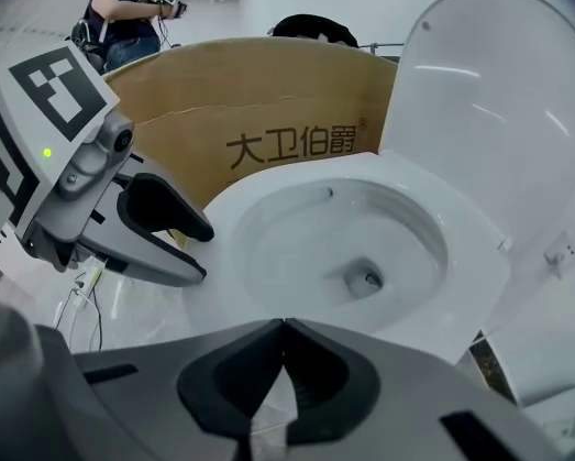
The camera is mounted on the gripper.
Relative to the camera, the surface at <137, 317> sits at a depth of 436 mm.
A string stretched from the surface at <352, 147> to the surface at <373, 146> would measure 82 mm.
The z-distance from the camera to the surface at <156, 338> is 411 mm.
